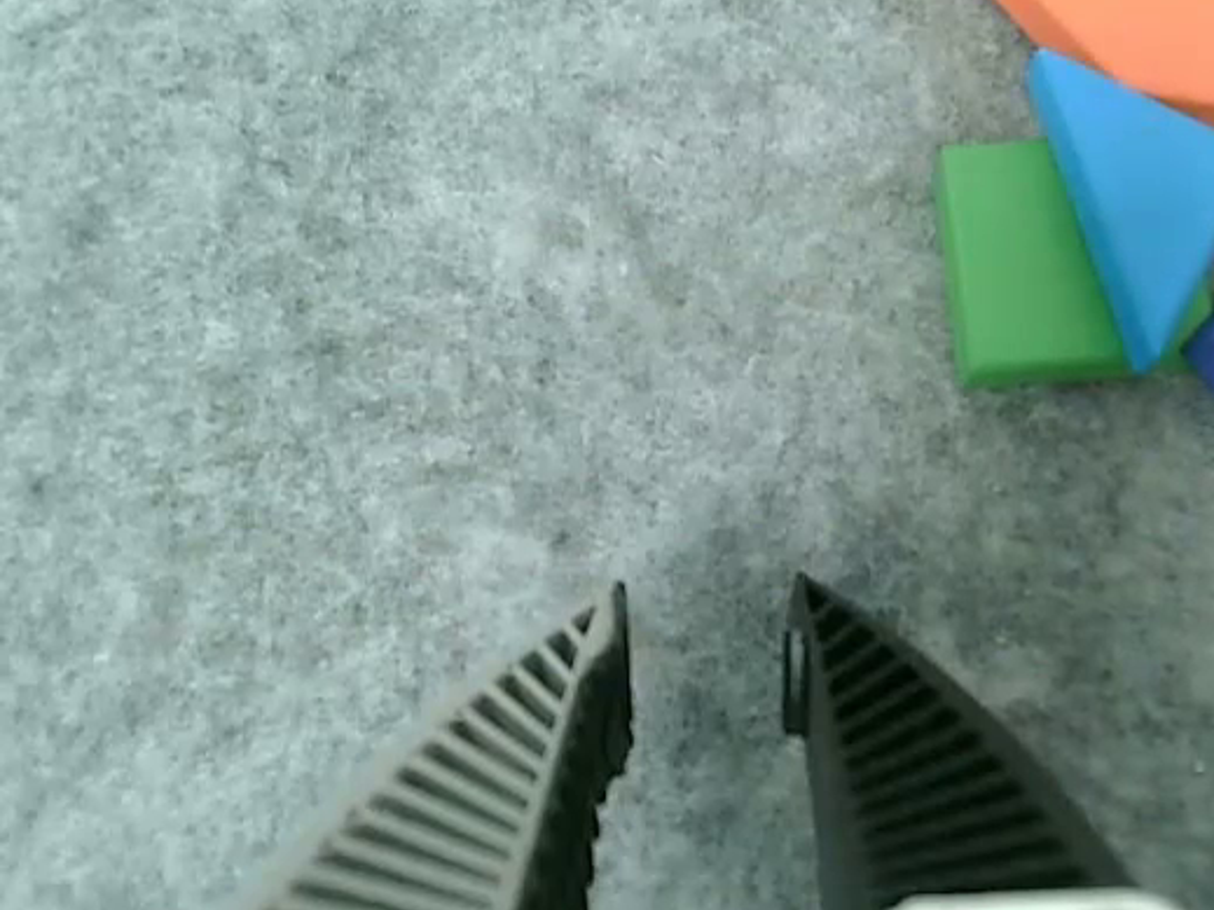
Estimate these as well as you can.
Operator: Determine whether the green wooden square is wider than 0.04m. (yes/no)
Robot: no
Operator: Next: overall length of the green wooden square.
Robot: 0.034m
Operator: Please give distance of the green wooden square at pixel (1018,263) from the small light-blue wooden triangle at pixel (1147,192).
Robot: 0.018m
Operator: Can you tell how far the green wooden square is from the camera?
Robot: 0.143m
